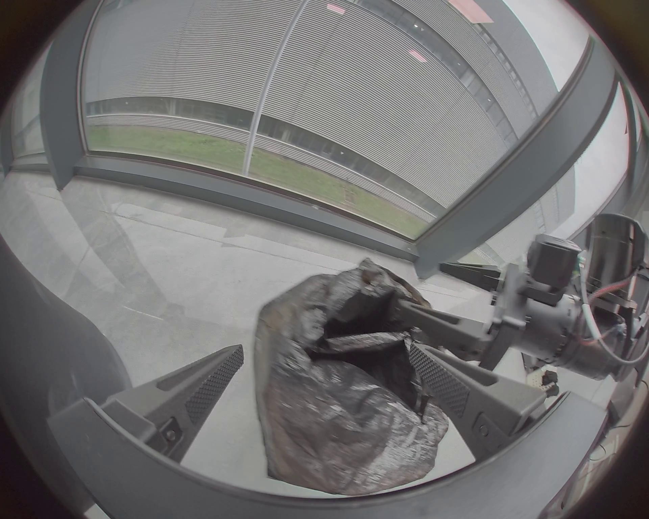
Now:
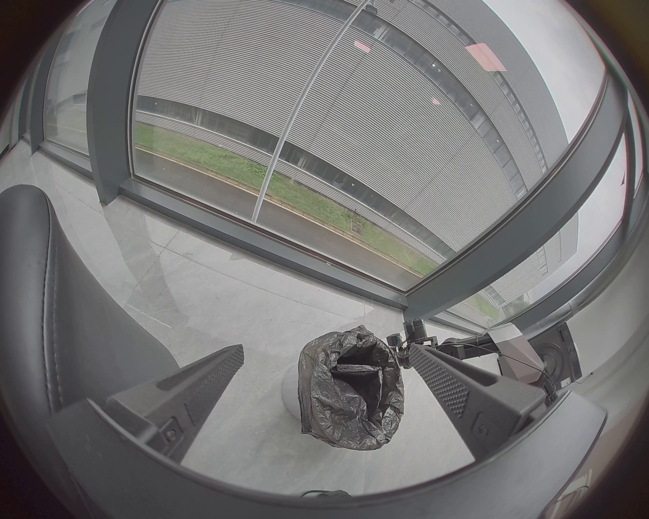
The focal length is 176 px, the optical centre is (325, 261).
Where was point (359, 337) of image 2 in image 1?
[365, 276]
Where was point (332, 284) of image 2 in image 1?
[324, 233]
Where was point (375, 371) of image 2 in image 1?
[400, 341]
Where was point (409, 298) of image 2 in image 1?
[419, 247]
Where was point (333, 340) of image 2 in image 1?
[315, 288]
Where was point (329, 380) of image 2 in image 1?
[305, 372]
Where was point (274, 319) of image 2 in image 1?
[245, 281]
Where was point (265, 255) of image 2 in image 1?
[232, 204]
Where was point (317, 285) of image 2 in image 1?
[304, 235]
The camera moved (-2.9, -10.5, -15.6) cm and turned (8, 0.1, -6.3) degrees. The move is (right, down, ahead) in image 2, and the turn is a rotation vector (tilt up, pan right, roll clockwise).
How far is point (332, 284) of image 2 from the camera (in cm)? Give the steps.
Match in image 1: (324, 233)
Lens distortion: small
Corrected for the turn = (324, 233) rotated by (-8, -0.1, 6.3) degrees = (325, 258)
Shift in y = 258 - 284 = -26 px
Pixels from centre = 258 - 261 = -3 px
Depth = (focal length * move down - pixels from centre * move ahead) / shift = (176 * (-10.5) - (-3) * (-15.6)) / (-26) = (-1848 - 46.8) / (-26) = -1894.8 / (-26) = 72.9 cm
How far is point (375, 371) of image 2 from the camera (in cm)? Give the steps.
Match in image 1: (400, 341)
Lens distortion: too large to triangulate
Estimated depth: about 35.0 cm
